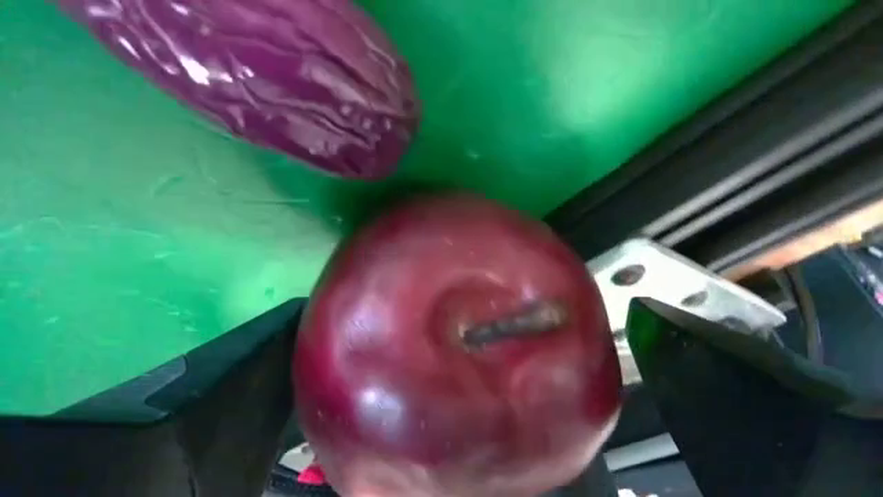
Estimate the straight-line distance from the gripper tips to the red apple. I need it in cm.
3.3 cm.

